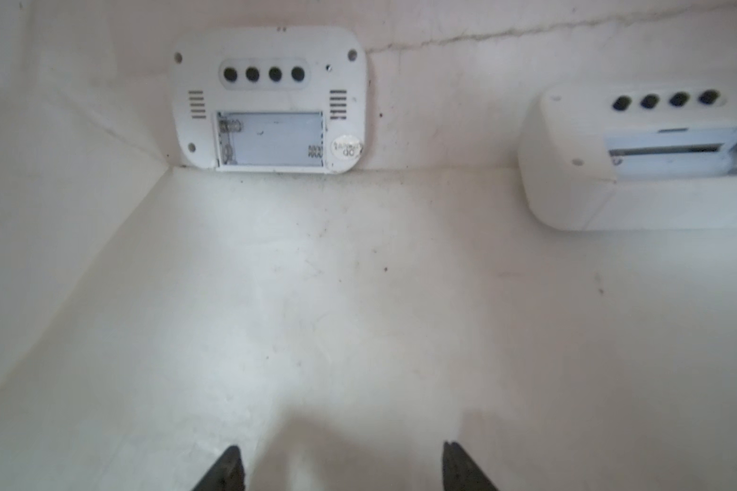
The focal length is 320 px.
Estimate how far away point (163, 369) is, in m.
0.126
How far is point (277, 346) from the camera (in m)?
0.130
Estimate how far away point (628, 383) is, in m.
0.115
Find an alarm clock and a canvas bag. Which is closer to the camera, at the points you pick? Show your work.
Alarm clock: at (271, 99), depth ≈ 15.9 cm
Canvas bag: at (333, 315), depth ≈ 13.7 cm
Comparison: 13.7 < 15.9
Closer: canvas bag
